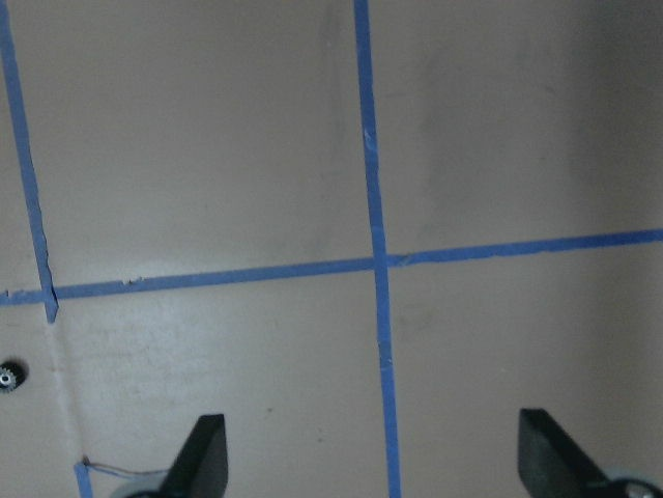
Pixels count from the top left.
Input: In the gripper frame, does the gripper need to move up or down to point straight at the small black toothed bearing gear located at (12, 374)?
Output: down
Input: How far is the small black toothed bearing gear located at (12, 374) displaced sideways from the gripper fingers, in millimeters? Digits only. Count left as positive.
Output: 256
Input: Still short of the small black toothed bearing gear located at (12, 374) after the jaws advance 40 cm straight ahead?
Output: no
